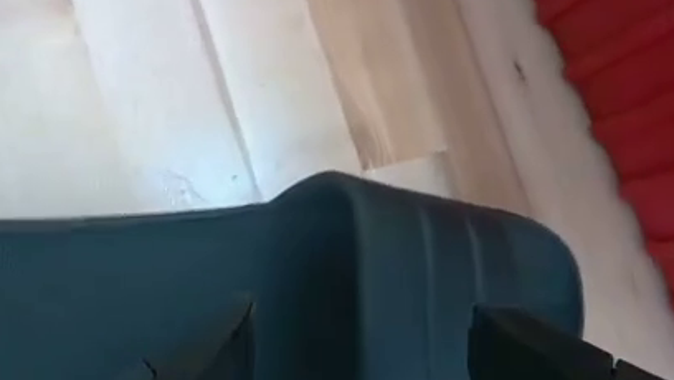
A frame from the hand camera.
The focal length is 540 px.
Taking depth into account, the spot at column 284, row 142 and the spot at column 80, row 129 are 7.0 cm apart.
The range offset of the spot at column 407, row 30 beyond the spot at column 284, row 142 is 3.9 cm.
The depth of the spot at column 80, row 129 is 16.7 cm.
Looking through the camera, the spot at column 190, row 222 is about 15.7 cm away.
